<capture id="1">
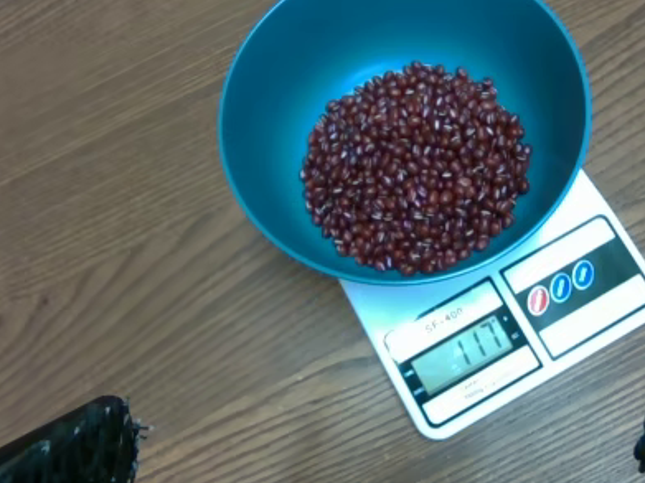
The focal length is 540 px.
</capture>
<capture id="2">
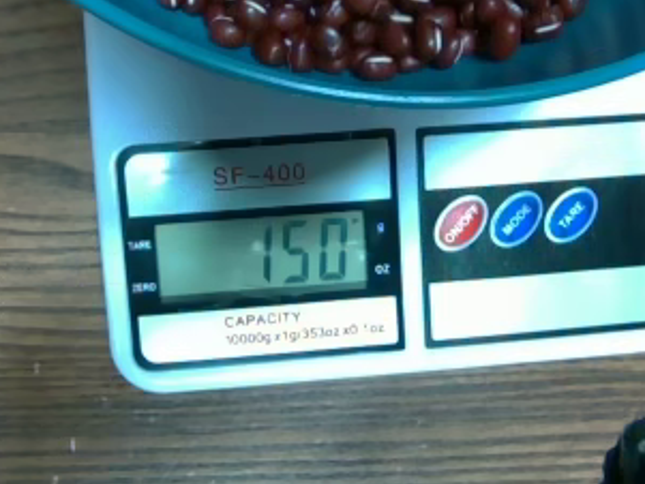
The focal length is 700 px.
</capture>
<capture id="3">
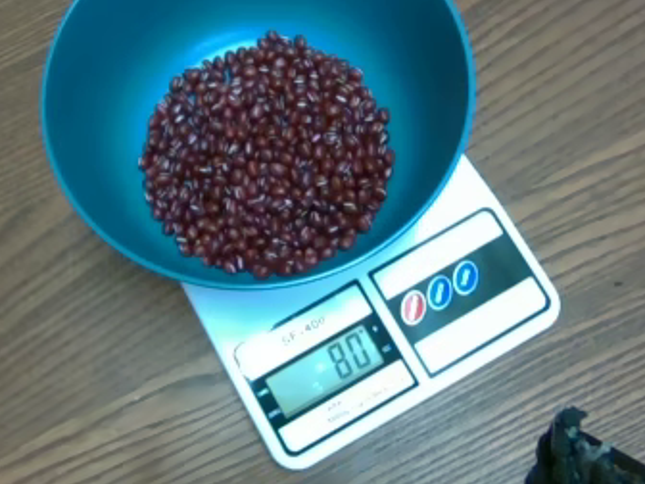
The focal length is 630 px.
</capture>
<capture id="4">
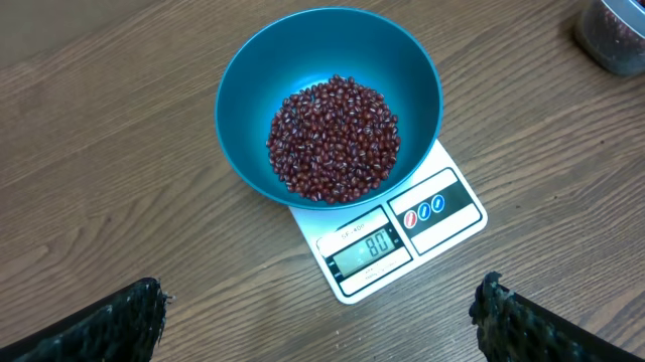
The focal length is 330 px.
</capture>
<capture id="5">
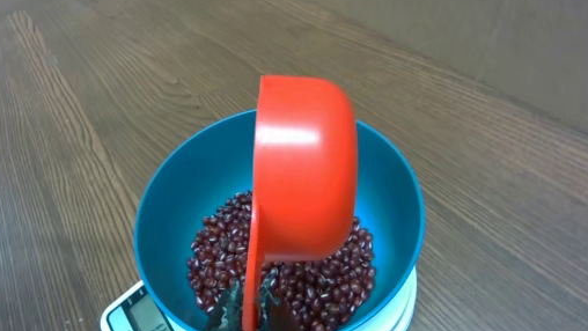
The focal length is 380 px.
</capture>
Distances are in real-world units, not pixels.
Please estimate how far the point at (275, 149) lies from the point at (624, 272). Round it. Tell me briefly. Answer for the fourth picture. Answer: About 32 cm.
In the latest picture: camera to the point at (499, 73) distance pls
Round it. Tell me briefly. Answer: Roughly 41 cm from the viewpoint.
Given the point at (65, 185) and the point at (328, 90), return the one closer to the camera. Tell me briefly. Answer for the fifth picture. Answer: The point at (328, 90) is nearer.
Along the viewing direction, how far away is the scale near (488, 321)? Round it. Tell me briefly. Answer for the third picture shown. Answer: 30 cm or so.
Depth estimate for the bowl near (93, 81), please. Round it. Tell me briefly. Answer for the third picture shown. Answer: 26 cm or so.
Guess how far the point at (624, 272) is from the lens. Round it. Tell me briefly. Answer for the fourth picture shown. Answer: That's 28 cm.
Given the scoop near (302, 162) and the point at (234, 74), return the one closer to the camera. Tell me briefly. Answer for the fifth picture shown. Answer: The scoop near (302, 162) sits closer.
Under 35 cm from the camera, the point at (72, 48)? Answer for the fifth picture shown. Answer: no
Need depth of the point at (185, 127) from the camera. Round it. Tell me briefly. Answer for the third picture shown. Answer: Depth: 29 cm.
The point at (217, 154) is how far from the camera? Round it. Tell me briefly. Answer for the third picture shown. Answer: 28 cm.
